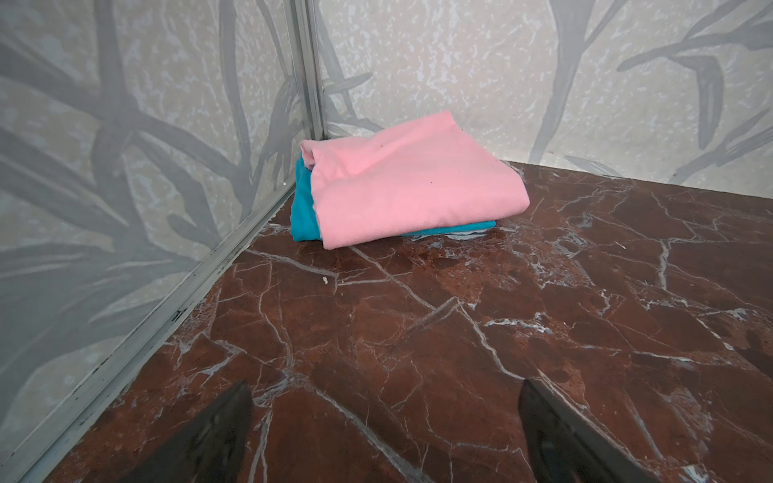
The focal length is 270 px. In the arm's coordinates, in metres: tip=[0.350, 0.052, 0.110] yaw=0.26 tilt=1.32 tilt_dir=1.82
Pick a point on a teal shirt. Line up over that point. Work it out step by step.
Teal shirt: pixel (302, 210)
Where the gripper would land: (380, 471)
Offset right in the image ≈ -0.081 m
Offset up in the image ≈ 0.194 m
Image right, in the arm's axes = (cos(yaw), sin(yaw)) = (cos(0.26), sin(0.26)) = (0.966, 0.257)
Image up, in the arm's axes = (-sin(yaw), cos(yaw)) = (-0.257, 0.966)
Move = offset right * image right + offset up * image up = -0.081 * (0.966, 0.257) + 0.194 * (-0.257, 0.966) = (-0.128, 0.167) m
New position = tip + move = (0.350, 0.052) + (-0.128, 0.167) = (0.222, 0.219) m
Length of the move = sqrt((-0.128)^2 + 0.167^2) = 0.210 m
Lined up to begin with (within 0.02 m)? 0.210 >= 0.02, so no
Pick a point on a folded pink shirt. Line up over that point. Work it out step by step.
Folded pink shirt: pixel (409, 184)
Where the gripper would land: (380, 471)
Offset right in the image ≈ 0.029 m
Offset up in the image ≈ 0.203 m
Image right, in the arm's axes = (cos(yaw), sin(yaw)) = (cos(0.26), sin(0.26)) = (0.966, 0.257)
Image up, in the arm's axes = (-sin(yaw), cos(yaw)) = (-0.257, 0.966)
Move = offset right * image right + offset up * image up = 0.029 * (0.966, 0.257) + 0.203 * (-0.257, 0.966) = (-0.024, 0.204) m
New position = tip + move = (0.350, 0.052) + (-0.024, 0.204) = (0.326, 0.256) m
Length of the move = sqrt((-0.024)^2 + 0.204^2) = 0.205 m
Lined up to begin with (within 0.02 m)? 0.205 >= 0.02, so no
